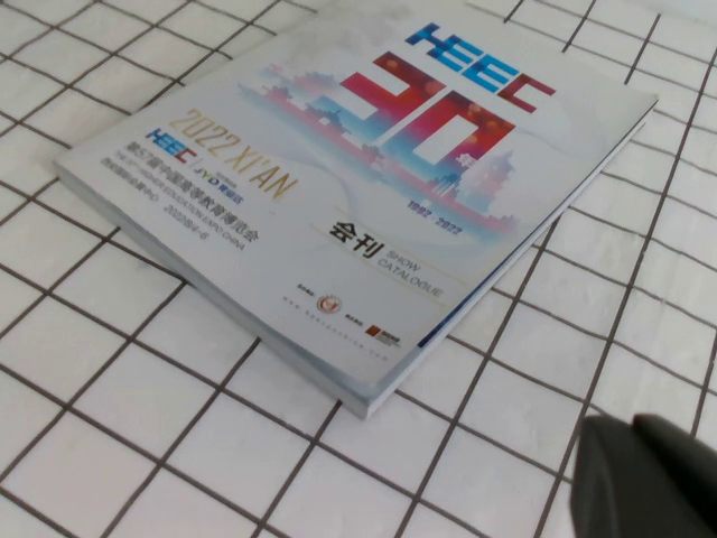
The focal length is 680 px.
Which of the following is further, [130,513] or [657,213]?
[657,213]

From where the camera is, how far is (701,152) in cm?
42.2

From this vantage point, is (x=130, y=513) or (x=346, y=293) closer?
(x=130, y=513)

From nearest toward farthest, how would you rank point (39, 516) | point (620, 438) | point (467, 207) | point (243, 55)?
point (620, 438)
point (39, 516)
point (467, 207)
point (243, 55)

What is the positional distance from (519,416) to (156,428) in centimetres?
15.6

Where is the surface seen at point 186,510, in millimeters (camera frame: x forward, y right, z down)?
(264, -65, 88)

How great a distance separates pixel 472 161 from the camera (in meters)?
0.378

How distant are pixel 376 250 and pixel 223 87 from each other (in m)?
0.143

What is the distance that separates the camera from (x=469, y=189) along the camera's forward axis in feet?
1.197

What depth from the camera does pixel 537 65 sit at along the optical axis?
437mm

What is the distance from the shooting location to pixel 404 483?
0.915 feet

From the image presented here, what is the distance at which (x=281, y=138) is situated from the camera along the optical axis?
37.4cm

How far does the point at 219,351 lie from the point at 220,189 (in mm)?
89

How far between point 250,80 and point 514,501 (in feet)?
0.892

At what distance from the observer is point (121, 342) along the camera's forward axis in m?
0.303

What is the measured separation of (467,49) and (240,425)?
0.286m

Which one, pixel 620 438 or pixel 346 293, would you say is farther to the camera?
pixel 346 293

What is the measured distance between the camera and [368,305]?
1.015 ft

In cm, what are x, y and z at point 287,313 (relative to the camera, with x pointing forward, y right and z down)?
(30.4, -3.1, 1.3)

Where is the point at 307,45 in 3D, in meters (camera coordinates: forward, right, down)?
(0.425, -0.030, -0.148)

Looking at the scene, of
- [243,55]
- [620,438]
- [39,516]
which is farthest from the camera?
[243,55]

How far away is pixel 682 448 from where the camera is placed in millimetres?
100

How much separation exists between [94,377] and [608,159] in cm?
30.2
